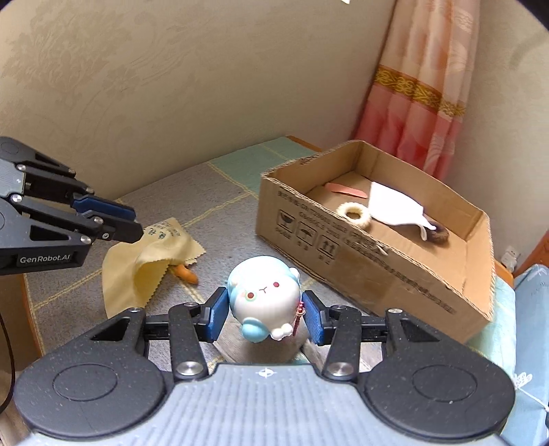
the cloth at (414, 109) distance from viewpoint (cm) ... 61
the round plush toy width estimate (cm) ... 4
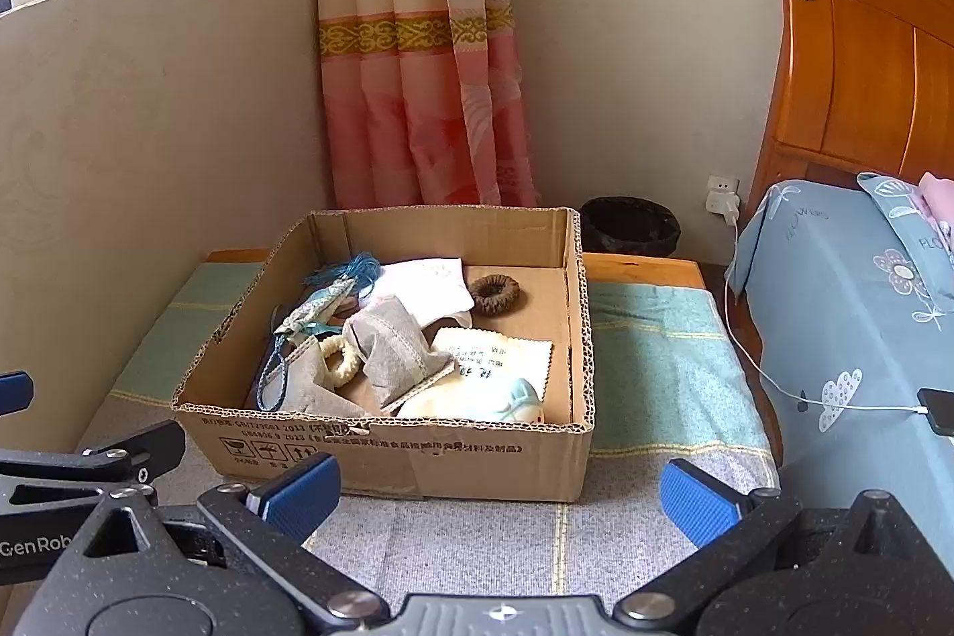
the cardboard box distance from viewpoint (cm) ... 27
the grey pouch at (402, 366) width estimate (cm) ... 5
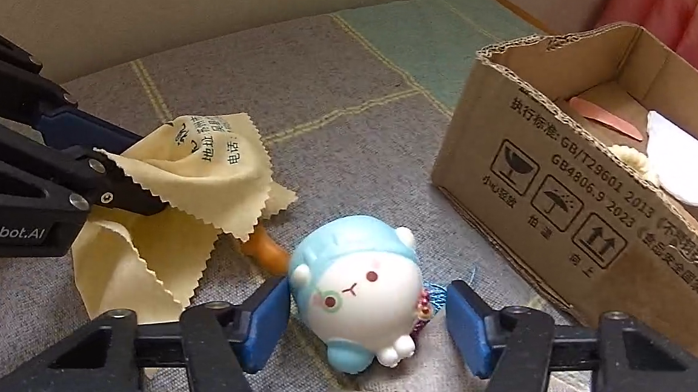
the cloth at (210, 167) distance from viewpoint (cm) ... 16
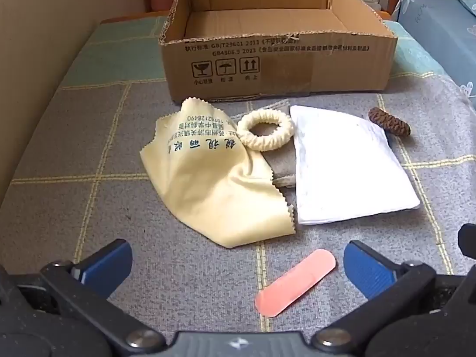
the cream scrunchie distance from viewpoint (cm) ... 26
